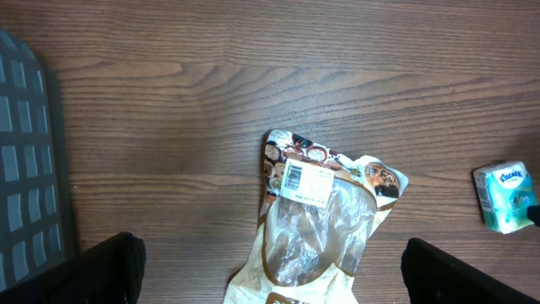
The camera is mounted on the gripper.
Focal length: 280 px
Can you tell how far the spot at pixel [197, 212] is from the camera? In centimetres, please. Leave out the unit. 30.8
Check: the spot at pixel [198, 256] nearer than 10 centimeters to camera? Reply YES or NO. NO
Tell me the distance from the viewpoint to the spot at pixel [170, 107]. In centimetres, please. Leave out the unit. 30.0
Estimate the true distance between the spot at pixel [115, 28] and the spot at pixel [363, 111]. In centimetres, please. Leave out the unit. 29.0
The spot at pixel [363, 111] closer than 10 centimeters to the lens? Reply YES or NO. NO
